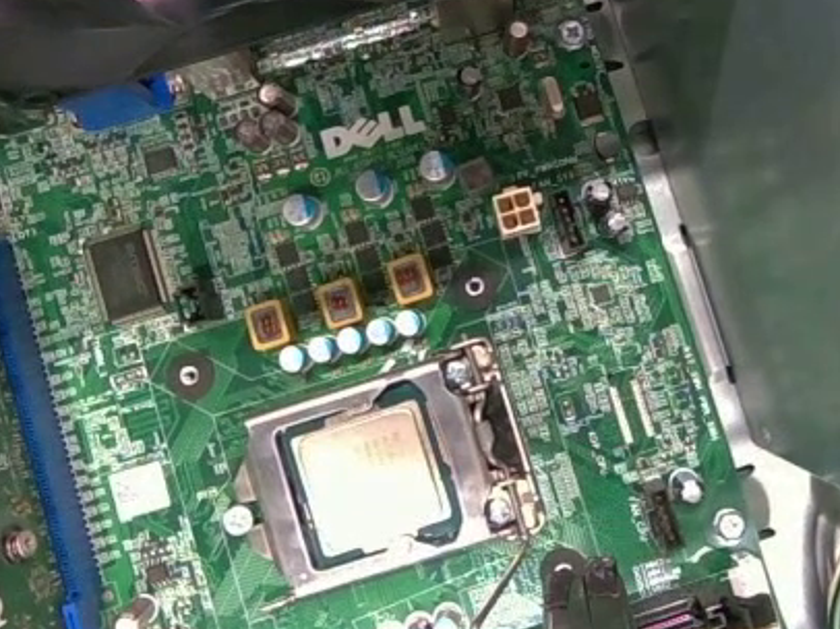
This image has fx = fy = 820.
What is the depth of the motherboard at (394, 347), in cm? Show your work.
Actual span ≈ 16.1 cm
Opposite edges: (30, 454), (669, 267)
Apparent span = √((669 − 30)² + (454 − 267)²) = 666 px
Distance from the camera = focal length × actual span ÷ apparent span = 820 × 16.1 ÷ 666 = 19.8 cm
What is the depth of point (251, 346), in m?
0.206
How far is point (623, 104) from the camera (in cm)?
22.2
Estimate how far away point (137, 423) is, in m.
0.203
